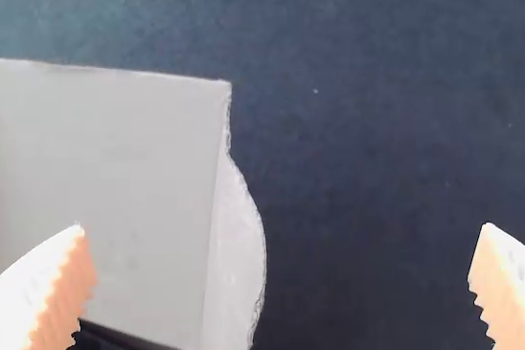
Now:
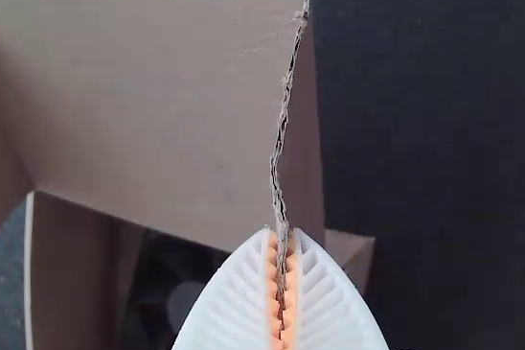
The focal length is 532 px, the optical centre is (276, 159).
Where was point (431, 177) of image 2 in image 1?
[297, 296]
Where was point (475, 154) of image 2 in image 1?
[338, 276]
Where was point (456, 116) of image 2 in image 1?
[321, 244]
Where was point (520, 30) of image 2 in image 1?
[384, 170]
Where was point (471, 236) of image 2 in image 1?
[335, 345]
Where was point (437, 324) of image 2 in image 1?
out of view
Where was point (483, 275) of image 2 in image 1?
out of view
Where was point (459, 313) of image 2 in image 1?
out of view
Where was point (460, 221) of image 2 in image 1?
[324, 333]
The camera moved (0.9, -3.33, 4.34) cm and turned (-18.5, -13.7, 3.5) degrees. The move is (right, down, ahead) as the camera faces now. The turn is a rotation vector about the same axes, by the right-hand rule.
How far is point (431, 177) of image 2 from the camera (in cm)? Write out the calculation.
Same point in image 1: (297, 296)
Lens distortion: too large to triangulate
Estimated depth ≈ 28.0 cm
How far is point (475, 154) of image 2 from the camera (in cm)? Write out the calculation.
Same point in image 1: (338, 276)
Lens distortion: too large to triangulate
Estimated depth ≈ 27.2 cm
